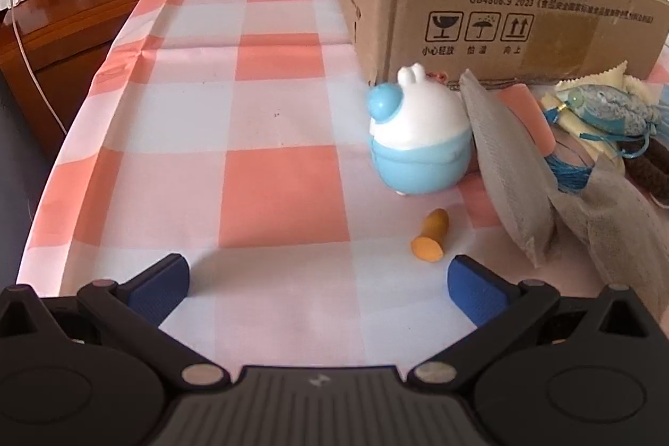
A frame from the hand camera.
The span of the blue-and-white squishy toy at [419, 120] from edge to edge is 4.1 cm.
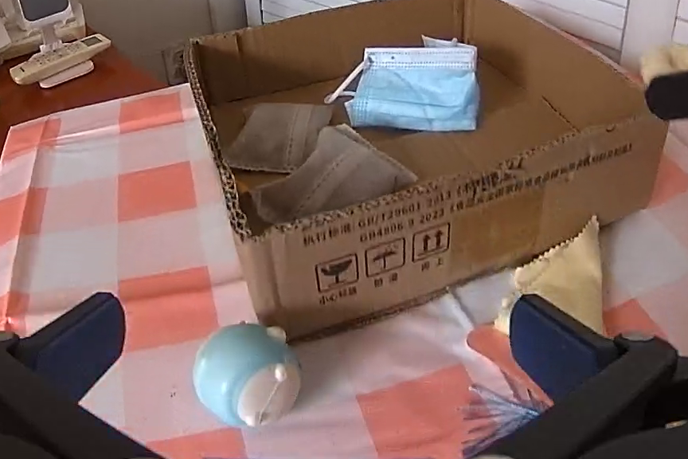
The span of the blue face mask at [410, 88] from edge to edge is 5.8 cm.
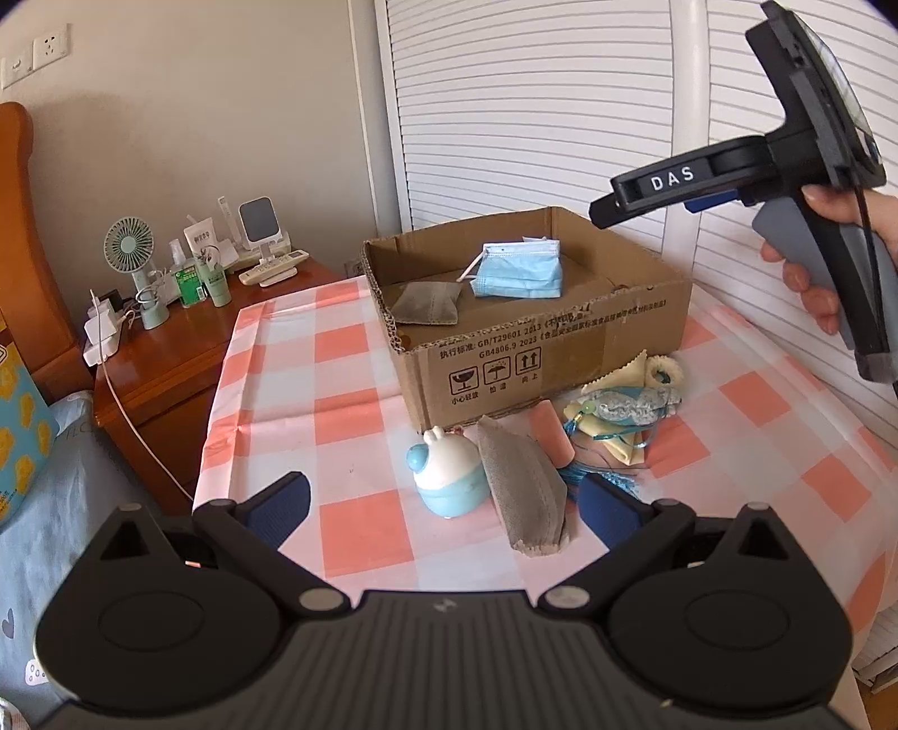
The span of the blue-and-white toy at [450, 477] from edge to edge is 4.0 cm.
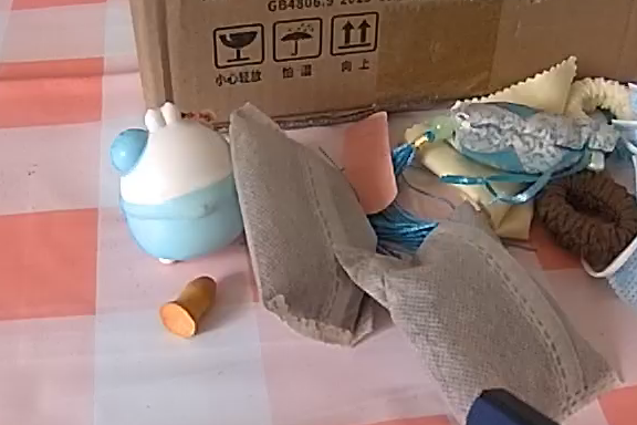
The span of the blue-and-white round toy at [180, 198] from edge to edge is 4.0 cm.
